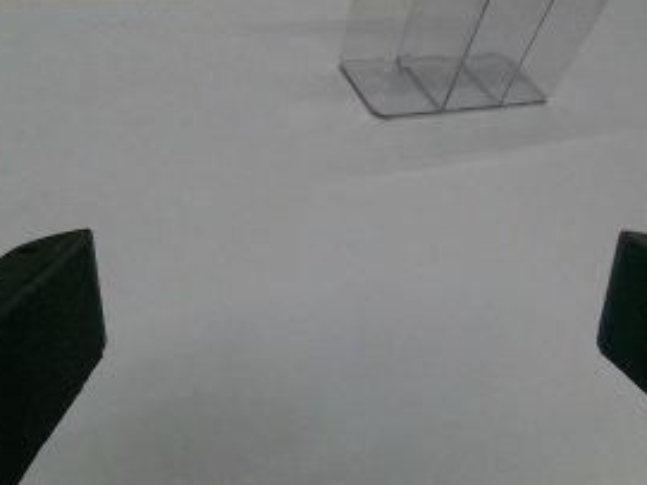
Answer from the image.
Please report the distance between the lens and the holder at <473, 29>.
0.260 m

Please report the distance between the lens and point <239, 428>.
0.165 m

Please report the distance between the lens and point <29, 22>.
0.293 m

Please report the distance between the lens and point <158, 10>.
0.326 m

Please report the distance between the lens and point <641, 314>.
0.086 m

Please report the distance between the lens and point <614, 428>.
0.188 m

